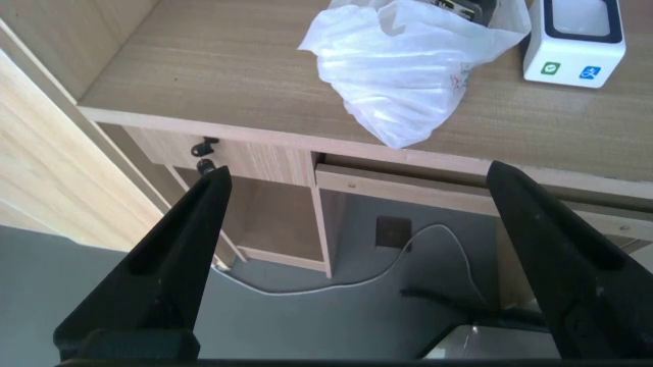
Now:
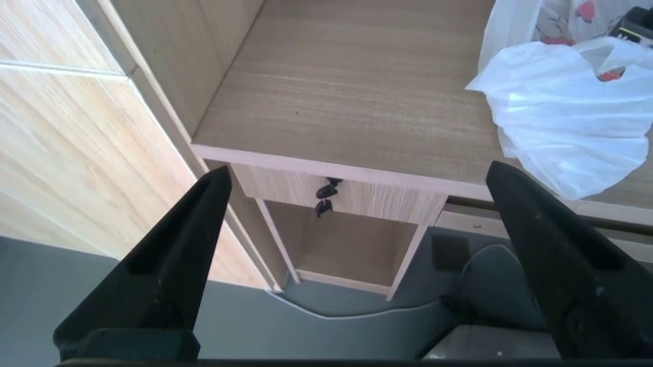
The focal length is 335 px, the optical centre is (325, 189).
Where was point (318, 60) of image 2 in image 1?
[208, 35]
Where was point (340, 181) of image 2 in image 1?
[218, 141]
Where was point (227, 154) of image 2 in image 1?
[110, 115]
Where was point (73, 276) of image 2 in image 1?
[32, 256]
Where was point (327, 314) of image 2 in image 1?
[270, 290]
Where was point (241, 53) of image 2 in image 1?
[140, 29]
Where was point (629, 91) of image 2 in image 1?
[417, 45]
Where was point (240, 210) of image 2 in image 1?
[154, 178]
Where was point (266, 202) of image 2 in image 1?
[176, 169]
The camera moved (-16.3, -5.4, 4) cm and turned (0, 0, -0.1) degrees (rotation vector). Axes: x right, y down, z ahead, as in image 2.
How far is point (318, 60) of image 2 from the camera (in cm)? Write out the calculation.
In image 1: (208, 35)
Lens distortion: small
Without the rotation = (208, 35) rotated by (0, 0, 0.1) degrees = (208, 35)
Disparity in x = 208 - 318 = -110 px
Pixels from centre = 208 - 325 = -117 px
Depth = (focal length × move right - pixels from centre × move ahead) / disparity = (335 × (-16.3) - (-117) × 4) / (-110) = (-5460.5 - (-468)) / (-110) = -4992.5 / (-110) = 45.4 cm
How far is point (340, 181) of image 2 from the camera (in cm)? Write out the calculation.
In image 1: (218, 141)
Lens distortion: small
Without the rotation = (218, 141) rotated by (0, 0, 0.1) degrees = (218, 141)
Disparity in x = 218 - 340 = -122 px
Pixels from centre = 218 - 325 = -107 px
Depth = (focal length × move right - pixels from centre × move ahead) / disparity = (335 × (-16.3) - (-107) × 4) / (-122) = (-5460.5 - (-428)) / (-122) = -5032.5 / (-122) = 41.2 cm
